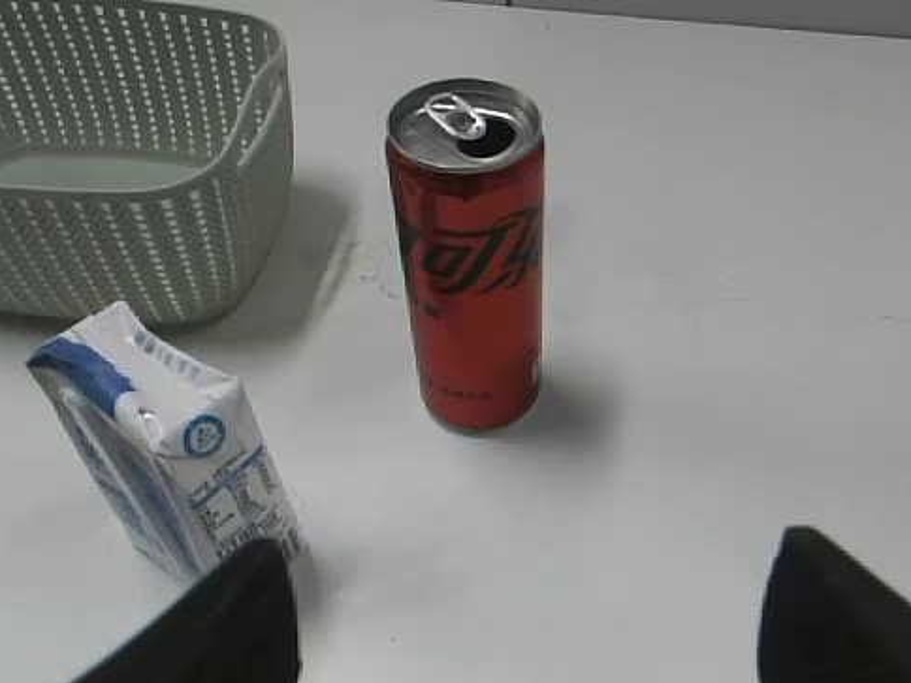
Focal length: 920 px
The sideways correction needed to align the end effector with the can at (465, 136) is 1.8 centimeters to the left.
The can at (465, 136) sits 30.4 centimeters from the camera.
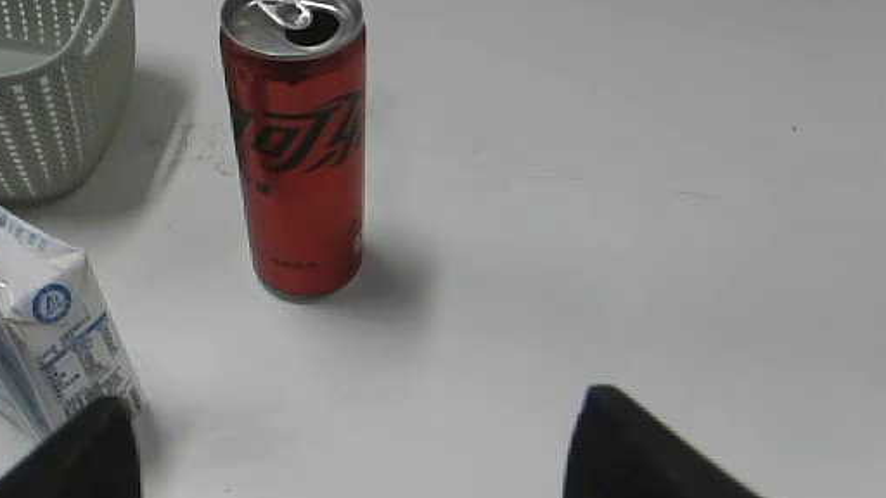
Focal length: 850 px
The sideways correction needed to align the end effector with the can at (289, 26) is 2.0 centimeters to the left.
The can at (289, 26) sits 30.3 centimeters from the camera.
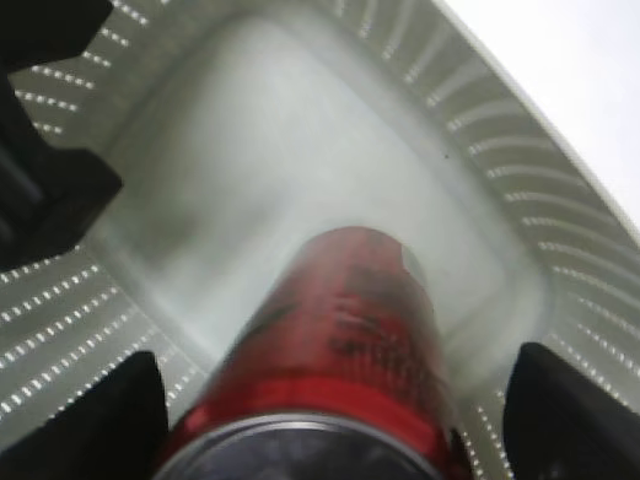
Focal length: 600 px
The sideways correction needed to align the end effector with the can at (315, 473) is 0.4 centimeters to the left.
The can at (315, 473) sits 8.4 centimeters from the camera.
